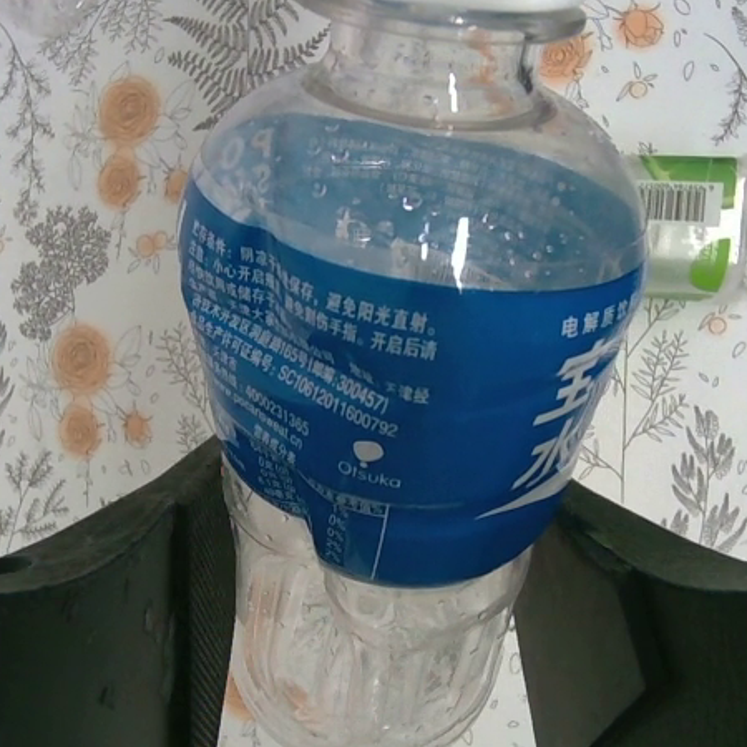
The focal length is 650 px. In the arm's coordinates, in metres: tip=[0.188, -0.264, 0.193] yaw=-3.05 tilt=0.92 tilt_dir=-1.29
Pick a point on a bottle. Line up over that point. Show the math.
Bottle: pixel (412, 241)
Going straight down, the gripper lands at: (372, 445)
Error right in the image ≈ 0.026 m
Error up in the image ≈ 0.029 m
Image right, in the arm's axes = (cos(yaw), sin(yaw)) = (cos(-3.05), sin(-3.05)) = (-0.996, -0.091)
Image up, in the arm's axes = (-sin(yaw), cos(yaw)) = (0.091, -0.996)
Move = error right × image right + error up × image up = 0.026 × (-0.996, -0.091) + 0.029 × (0.091, -0.996) = (-0.023, -0.031) m
New position = tip + move = (0.188, -0.264) + (-0.023, -0.031) = (0.165, -0.295) m
Length of the move = √((-0.023)² + (-0.031)²) = 0.039 m
Lined up to begin with (within 0.02 m)? 0.039 ≥ 0.02, so no
